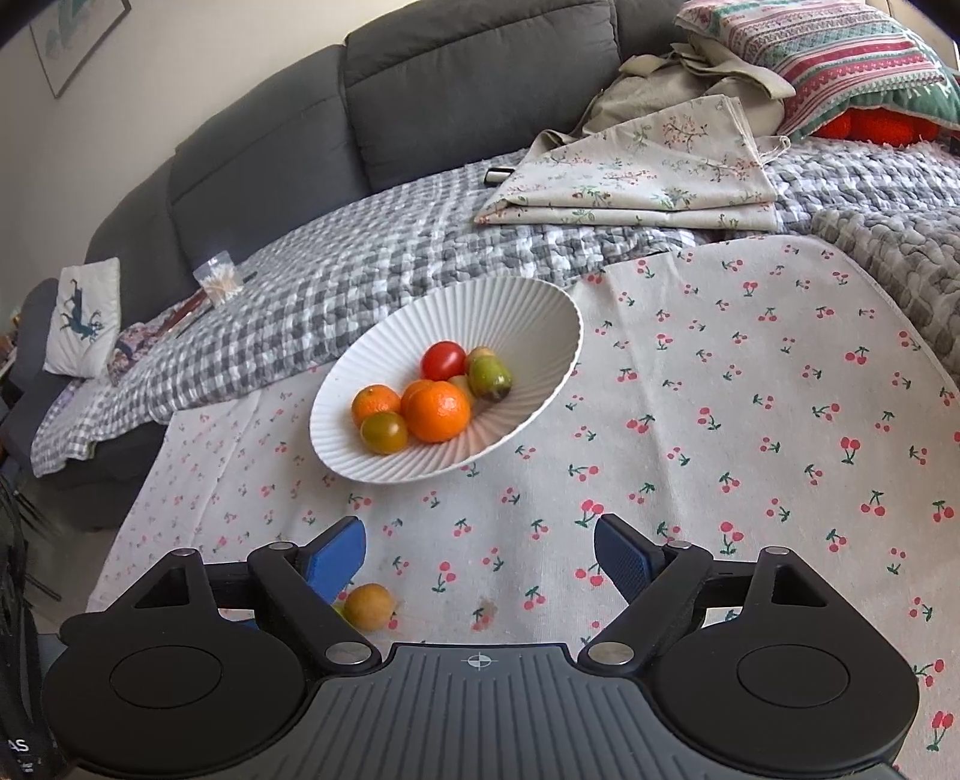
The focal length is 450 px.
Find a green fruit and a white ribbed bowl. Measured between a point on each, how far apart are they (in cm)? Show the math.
Green fruit: at (491, 380), depth ≈ 29.8 cm
White ribbed bowl: at (528, 320), depth ≈ 34.3 cm
Difference in the image plane ≈ 5.9 cm
Depth difference = 34.3 - 29.8 = 4.5 cm
Straight-line distance = √(difference in the image plane² + depth difference²) = √(5.9² + 4.5²) = 7.4 cm
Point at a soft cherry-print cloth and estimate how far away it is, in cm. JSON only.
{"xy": [748, 399], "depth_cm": 24.0}
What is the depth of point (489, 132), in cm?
71.4
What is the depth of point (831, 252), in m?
0.258
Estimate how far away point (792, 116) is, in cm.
35.0
